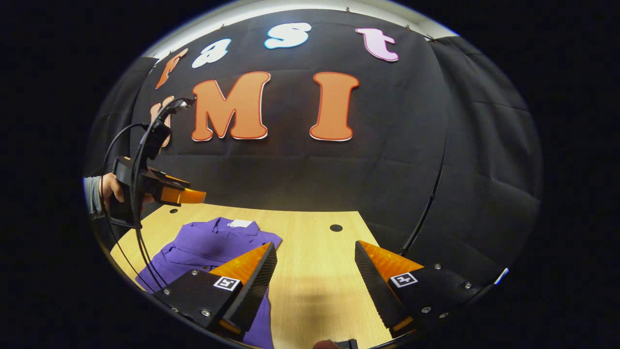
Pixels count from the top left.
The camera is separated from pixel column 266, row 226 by 23.1 inches.
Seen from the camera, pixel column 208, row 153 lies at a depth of 22.0 inches.
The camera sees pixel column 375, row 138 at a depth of 22.3 inches.
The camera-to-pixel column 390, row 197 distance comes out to 27.2 inches.
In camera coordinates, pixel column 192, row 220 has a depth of 21.0 inches.
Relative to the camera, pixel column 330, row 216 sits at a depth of 27.7 inches.
